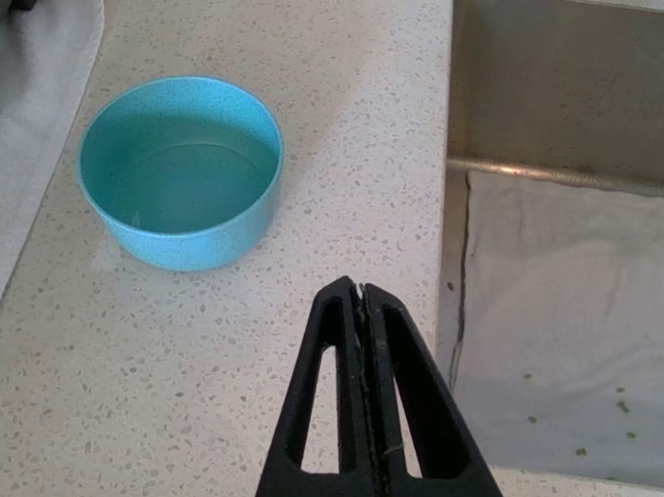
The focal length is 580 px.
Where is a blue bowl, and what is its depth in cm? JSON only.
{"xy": [179, 155], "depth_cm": 35.1}
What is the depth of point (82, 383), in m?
0.31
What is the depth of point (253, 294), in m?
0.33
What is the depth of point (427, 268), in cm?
33.9
